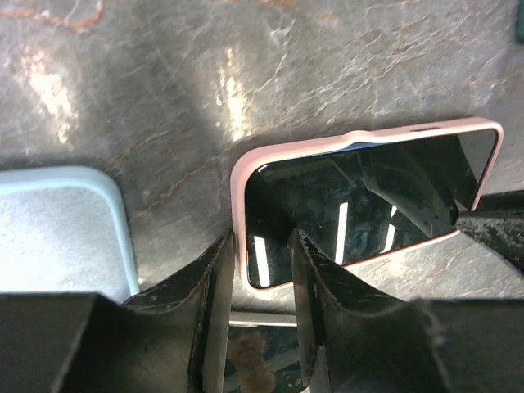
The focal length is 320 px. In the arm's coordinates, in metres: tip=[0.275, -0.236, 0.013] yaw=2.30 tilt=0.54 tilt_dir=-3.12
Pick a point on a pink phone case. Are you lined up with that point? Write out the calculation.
Pink phone case: pixel (266, 155)
Where the gripper would land: (263, 238)
Gap right in the image ~ 0.001 m
Gap up in the image ~ 0.041 m
Image right, in the arm's axes = (cos(yaw), sin(yaw)) = (cos(2.30), sin(2.30)) = (-0.666, 0.746)
Image up, in the arm's axes = (-sin(yaw), cos(yaw)) = (-0.746, -0.666)
Move = gap right * image right + gap up * image up = 0.001 * (-0.666, 0.746) + 0.041 * (-0.746, -0.666) = (-0.031, -0.027) m
New position = tip + move = (0.275, -0.236) + (-0.031, -0.027) = (0.244, -0.263) m
Distance to move = sqrt((-0.031)**2 + (-0.027)**2) = 0.041 m
Lined up (within 0.02 m)? 0.041 >= 0.02, so no
